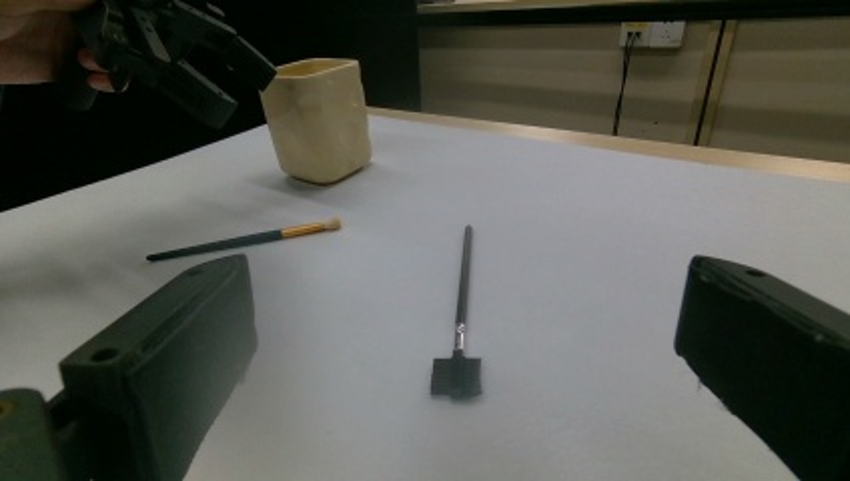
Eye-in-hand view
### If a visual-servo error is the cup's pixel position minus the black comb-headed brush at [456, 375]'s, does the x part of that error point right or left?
Left

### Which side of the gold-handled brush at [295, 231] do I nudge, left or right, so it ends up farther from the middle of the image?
Right

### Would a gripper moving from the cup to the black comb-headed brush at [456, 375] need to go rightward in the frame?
Yes

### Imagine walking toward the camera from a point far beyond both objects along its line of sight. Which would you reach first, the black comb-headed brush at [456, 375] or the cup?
The cup

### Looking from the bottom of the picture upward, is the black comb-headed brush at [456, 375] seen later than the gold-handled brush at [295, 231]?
No

